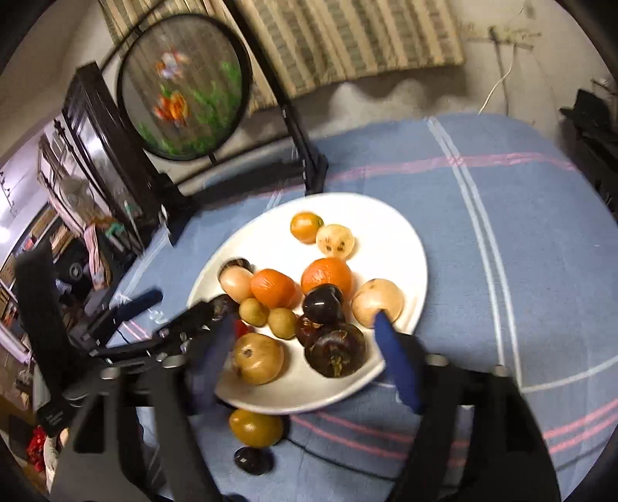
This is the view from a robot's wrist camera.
the surface at (502, 224) depth estimate:
7 inches
farther item, the surface at (413, 94) vs the surface at (481, 125):
the surface at (413, 94)
depth order the surface at (270, 446) vs the surface at (399, 339) - farther:
the surface at (270, 446)
distance from the surface at (481, 125) to the surface at (502, 224):
10 inches
front-most of the surface at (389, 299), the surface at (468, 114):
the surface at (389, 299)
true distance the surface at (413, 94) to the surface at (468, 114):
20 inches
